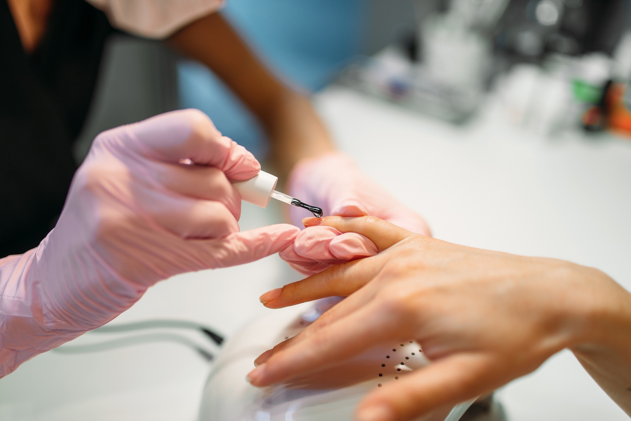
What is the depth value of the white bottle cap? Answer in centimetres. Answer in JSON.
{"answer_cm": 32.1}
